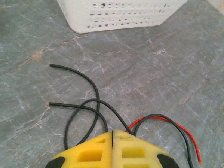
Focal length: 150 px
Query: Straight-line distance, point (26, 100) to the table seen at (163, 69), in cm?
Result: ~20.4 cm
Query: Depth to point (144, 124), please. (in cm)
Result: ~18.3 cm
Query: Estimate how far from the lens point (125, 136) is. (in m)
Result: ~0.082 m
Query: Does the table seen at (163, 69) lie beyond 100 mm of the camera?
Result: yes
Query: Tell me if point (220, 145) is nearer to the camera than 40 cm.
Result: yes
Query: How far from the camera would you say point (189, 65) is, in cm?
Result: ~27.3 cm
